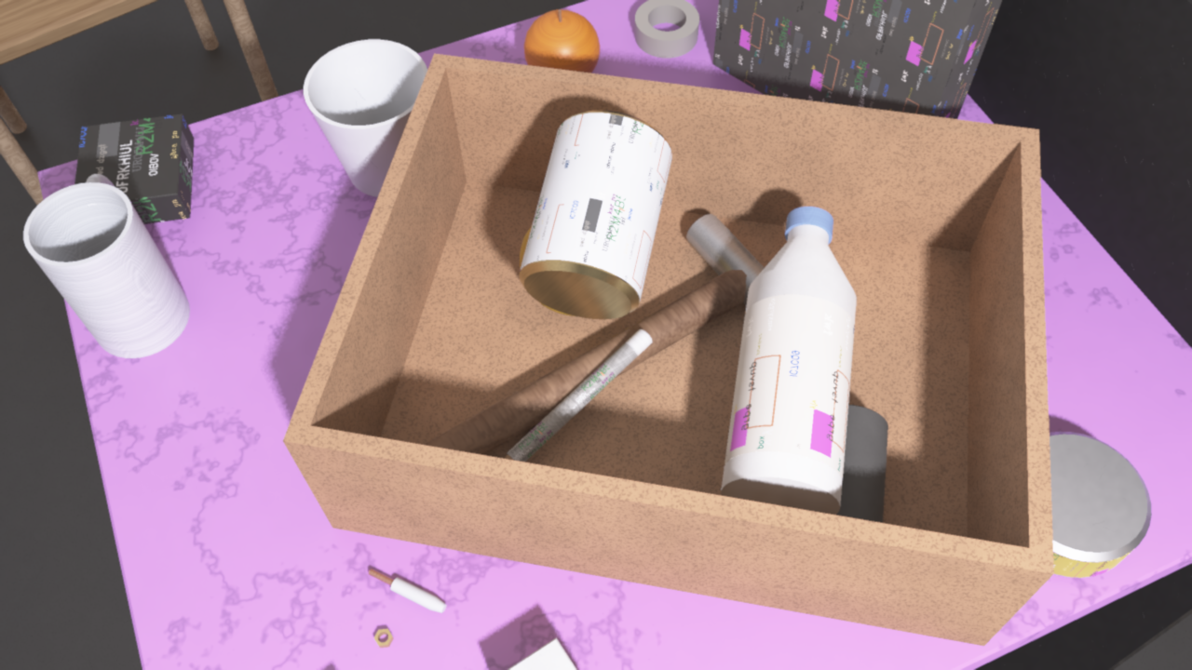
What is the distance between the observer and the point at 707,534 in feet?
1.878

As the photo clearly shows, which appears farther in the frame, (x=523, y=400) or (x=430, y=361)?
(x=430, y=361)

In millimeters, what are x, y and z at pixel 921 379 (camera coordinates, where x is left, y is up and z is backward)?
(-219, -30, -726)

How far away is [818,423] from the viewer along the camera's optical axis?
60.1 cm

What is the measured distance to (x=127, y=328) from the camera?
0.720m

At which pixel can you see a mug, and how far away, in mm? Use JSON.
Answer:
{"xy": [114, 279], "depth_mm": 681}

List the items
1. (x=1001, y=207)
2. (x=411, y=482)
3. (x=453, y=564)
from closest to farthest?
1. (x=411, y=482)
2. (x=453, y=564)
3. (x=1001, y=207)

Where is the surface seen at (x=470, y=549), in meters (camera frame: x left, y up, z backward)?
(0.077, -0.132, -0.662)

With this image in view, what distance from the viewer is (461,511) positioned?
24.12 inches

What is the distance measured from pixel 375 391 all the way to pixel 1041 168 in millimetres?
521

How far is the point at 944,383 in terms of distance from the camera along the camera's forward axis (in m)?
0.724

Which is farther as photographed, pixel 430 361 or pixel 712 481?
pixel 430 361

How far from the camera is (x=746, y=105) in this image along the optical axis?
70.4cm

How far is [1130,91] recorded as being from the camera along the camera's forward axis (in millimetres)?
707

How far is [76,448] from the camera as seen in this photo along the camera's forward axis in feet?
5.341

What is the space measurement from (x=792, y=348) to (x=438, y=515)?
22.6 centimetres

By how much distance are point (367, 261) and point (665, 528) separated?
9.27 inches

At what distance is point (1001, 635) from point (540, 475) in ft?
0.969
